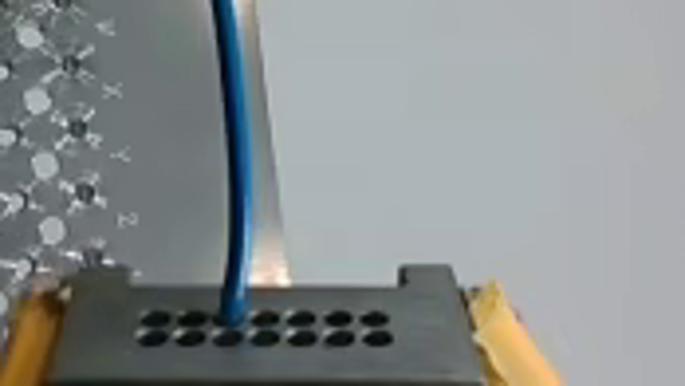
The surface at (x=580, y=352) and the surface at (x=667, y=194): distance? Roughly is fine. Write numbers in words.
three inches
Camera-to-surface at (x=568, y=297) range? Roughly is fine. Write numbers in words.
eighteen inches
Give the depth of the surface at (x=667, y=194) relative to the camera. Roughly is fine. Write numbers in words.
eighteen inches
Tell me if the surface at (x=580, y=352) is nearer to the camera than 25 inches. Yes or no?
yes
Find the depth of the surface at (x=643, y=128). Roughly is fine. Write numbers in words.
eighteen inches
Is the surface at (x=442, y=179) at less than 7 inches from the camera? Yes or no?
no
